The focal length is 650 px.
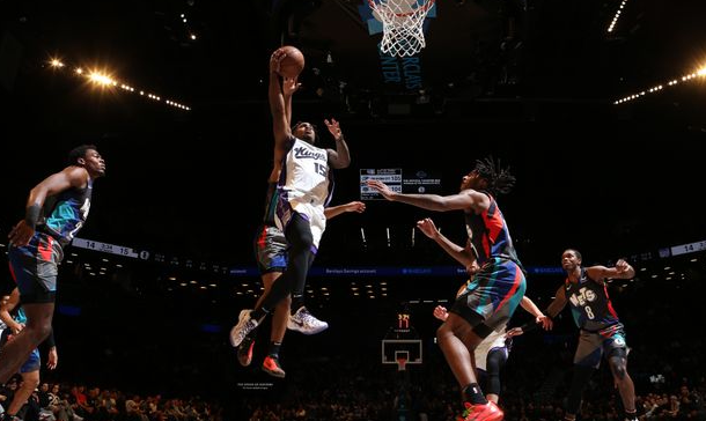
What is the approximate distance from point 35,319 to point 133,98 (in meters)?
14.5

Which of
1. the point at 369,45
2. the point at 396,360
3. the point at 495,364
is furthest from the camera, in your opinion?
the point at 396,360

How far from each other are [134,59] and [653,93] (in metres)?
13.8

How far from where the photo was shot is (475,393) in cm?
426

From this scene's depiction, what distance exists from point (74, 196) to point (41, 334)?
41.6 inches

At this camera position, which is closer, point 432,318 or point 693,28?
point 693,28

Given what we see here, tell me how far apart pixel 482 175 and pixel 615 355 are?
3241 mm

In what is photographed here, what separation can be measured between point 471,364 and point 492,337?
298 cm

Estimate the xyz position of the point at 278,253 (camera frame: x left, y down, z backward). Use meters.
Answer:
(0.63, 0.37, -5.55)

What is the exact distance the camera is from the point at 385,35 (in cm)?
970

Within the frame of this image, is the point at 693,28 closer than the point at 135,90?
Yes

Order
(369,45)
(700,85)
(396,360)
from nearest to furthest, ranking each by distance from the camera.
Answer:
1. (369,45)
2. (700,85)
3. (396,360)

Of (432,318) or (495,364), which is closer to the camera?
(495,364)

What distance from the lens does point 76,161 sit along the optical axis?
202 inches

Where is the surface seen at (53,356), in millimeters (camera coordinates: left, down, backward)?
(3283, 1605, -7305)

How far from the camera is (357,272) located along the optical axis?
25.7 m

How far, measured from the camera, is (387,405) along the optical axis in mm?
22727

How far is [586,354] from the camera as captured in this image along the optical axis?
706 cm

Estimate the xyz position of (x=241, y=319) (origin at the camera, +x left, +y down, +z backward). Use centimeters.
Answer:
(87, 86, -515)

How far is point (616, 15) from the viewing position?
1353cm

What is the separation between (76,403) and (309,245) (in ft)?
46.3

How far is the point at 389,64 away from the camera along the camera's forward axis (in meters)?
14.8

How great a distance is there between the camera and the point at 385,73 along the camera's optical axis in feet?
50.0
